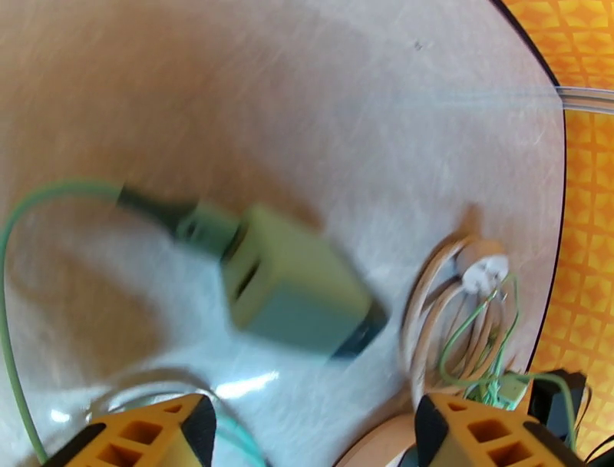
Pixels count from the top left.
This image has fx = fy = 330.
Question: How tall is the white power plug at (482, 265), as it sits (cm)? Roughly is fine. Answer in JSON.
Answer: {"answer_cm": 3}

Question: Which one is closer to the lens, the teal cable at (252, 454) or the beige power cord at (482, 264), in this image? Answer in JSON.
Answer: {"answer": "teal cable"}

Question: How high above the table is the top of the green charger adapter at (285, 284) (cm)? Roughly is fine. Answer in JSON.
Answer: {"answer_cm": 4}

